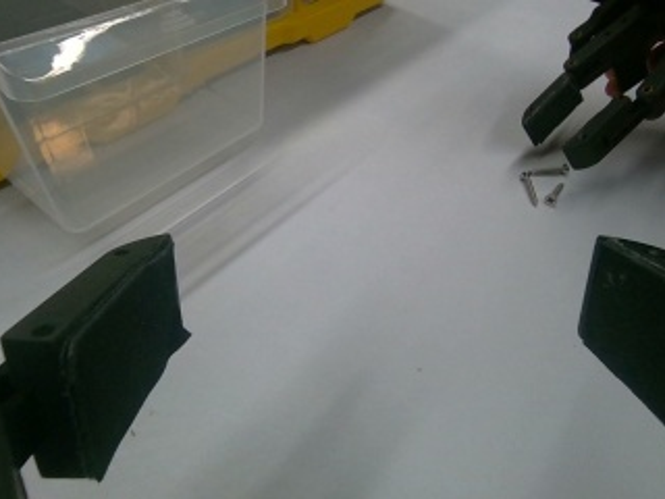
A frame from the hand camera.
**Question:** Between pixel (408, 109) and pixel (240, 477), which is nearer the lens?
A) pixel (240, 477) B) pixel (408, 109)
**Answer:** A)

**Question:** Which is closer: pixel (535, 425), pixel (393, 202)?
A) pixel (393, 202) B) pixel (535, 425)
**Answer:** B)

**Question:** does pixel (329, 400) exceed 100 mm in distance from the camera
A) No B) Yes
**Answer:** B)

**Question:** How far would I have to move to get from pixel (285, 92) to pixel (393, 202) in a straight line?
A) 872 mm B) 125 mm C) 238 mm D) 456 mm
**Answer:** B)

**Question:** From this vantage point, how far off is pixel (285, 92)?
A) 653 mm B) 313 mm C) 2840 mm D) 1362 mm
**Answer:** B)

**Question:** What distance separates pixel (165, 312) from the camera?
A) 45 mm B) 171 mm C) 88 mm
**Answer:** C)

